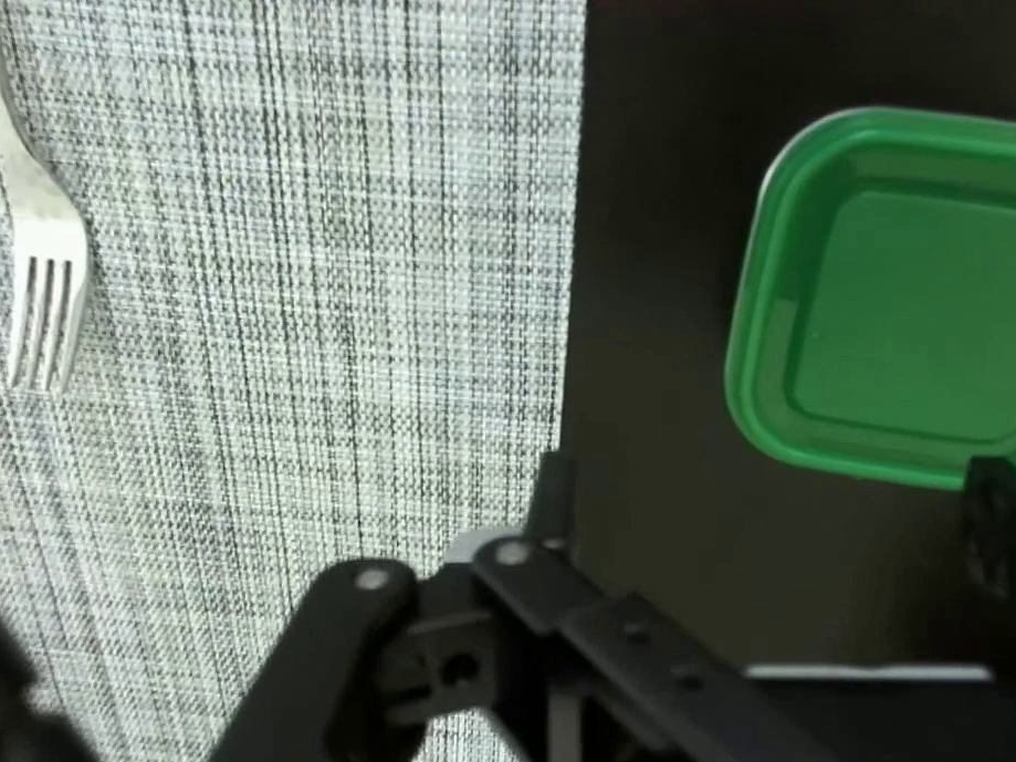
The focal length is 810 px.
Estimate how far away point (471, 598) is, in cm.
11.5
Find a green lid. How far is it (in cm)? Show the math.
Pixel: (945, 310)
Endpoints: (914, 485), (973, 117)
Size in the image = √((973 - 914)² + (485 - 117)²) = 373 px
Actual size ≈ 9.5 cm
Depth = focal length · actual size / size in the image = 810 · 9.5 / 373 = 20.6 cm
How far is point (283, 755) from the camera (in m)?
0.080
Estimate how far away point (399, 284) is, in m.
0.235
